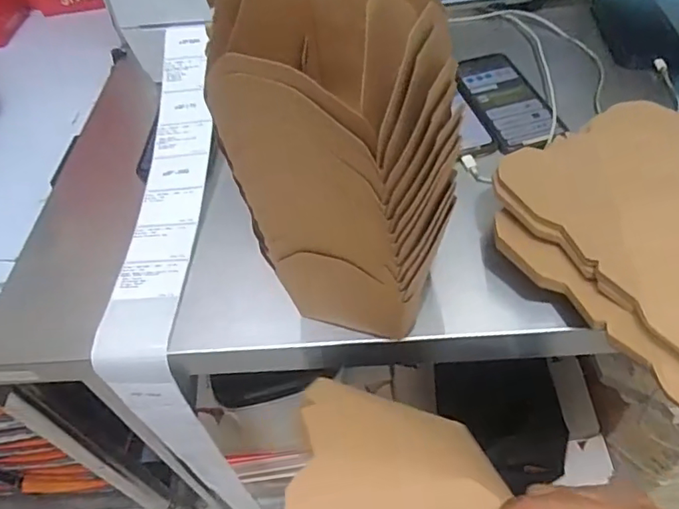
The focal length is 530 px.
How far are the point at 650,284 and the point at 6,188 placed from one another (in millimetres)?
803

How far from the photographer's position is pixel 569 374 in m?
0.78

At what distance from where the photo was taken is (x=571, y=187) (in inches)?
19.63

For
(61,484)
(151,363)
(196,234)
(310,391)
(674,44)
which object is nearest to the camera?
(310,391)

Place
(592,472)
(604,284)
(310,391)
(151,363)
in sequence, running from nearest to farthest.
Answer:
(310,391)
(604,284)
(151,363)
(592,472)

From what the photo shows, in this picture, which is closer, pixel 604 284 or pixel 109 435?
pixel 604 284

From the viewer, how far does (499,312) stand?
1.750 ft

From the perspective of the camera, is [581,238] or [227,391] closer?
[581,238]

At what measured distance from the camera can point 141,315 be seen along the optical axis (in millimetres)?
473

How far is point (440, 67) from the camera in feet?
0.85

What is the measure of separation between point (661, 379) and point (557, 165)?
0.736 feet

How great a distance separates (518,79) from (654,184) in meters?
0.21

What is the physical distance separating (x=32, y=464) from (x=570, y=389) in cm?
92.0

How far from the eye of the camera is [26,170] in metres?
0.80

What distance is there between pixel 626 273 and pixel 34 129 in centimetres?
81.2

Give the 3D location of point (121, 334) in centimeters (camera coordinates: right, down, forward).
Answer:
(-18.3, 6.7, 46.4)

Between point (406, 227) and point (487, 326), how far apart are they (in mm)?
262

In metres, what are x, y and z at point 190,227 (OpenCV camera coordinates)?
(-0.146, -0.027, 0.534)

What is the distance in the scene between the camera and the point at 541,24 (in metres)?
0.71

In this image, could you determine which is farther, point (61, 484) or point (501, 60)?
point (61, 484)

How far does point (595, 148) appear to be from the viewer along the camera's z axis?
1.724 ft

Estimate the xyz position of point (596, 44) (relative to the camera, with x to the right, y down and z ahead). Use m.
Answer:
(0.345, -0.281, 0.687)

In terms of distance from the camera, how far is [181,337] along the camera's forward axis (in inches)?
18.27
